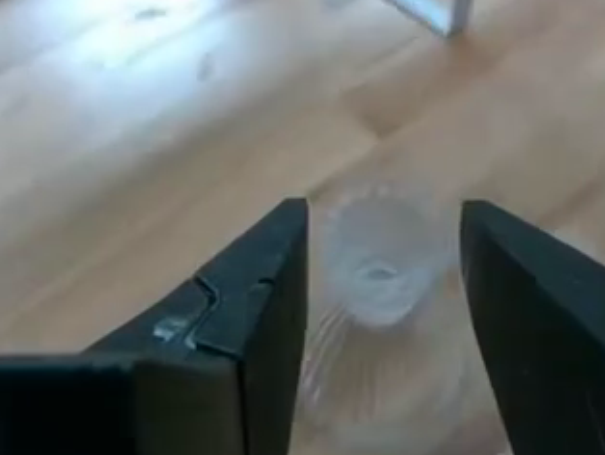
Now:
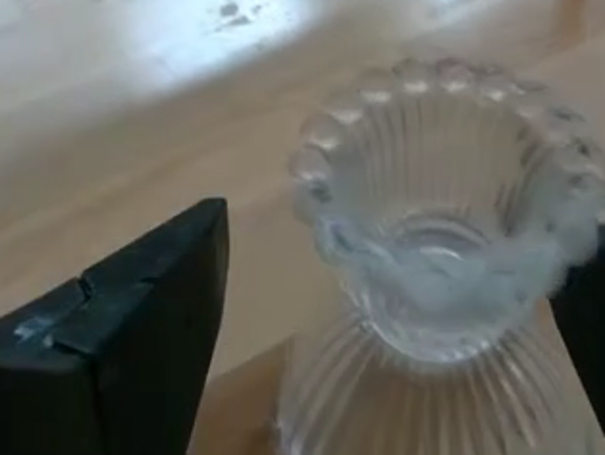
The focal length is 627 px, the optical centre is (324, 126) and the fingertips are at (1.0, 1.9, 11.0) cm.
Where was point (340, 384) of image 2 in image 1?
[335, 339]
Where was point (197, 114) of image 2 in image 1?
[199, 163]
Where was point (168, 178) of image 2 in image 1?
[186, 215]
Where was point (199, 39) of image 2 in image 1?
[189, 99]
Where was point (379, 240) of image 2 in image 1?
[352, 274]
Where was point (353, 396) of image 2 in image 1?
[339, 345]
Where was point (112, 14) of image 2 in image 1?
[115, 79]
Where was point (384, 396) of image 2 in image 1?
[356, 343]
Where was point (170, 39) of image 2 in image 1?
[166, 100]
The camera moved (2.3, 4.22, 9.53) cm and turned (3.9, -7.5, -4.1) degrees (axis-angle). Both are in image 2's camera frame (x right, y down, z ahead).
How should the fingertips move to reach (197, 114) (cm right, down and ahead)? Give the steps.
Same point in image 1: (199, 163)
Lens distortion: small
Corrected for the turn = (199, 163) rotated by (-3.9, 7.5, 4.1) degrees = (278, 199)
Parallax in y = 199 - 114 = 85 px
Pixels from centre = 199 - 126 = 73 px
Depth = (focal length × move down - pixels from centre × move ahead) / parallax = (627 × 4.22 - 73 × 9.53) / 85 = (2645.94 - 695.69) / 85 = 1950.25 / 85 = 22.9 cm
Right of the camera = (x - centre x) × depth / focal length = (197 - 324) × 22.9 / 627 = -4.6 cm
Down from the camera = (y - centre y) × depth / focal length = (114 - 126) × 22.9 / 627 = -0.4 cm
From the fingertips = (right, down, depth) - fingertips = (-4.6, -0.4, 22.9) - (1.0, 1.9, 11.0) = (-5.6, -2.3, 11.9) cm
Between the fingers? no
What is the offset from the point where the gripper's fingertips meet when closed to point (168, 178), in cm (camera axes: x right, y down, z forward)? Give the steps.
Same point in image 1: (186, 215)
Lens distortion: small
Corrected for the turn = (186, 215) rotated by (-3.9, 7.5, 4.1) degrees = (262, 250)
Parallax in x = 262 - 168 = 94 px
Pixels from centre = 262 - 324 = -62 px
Depth = (focal length × move right - pixels from centre × move ahead) / parallax = (627 × 2.3 - (-62) × 9.53) / 94 = (1442.1 - (-590.86)) / 94 = 2032.96 / 94 = 21.6 cm
Right of the camera = (x - centre x) × depth / focal length = (168 - 324) × 21.6 / 627 = -5.4 cm
Down from the camera = (y - centre y) × depth / focal length = (178 - 126) × 21.6 / 627 = 1.8 cm
From the fingertips = (right, down, depth) - fingertips = (-5.4, 1.8, 21.6) - (1.0, 1.9, 11.0) = (-6.4, -0.1, 10.6) cm
Between the fingers? no
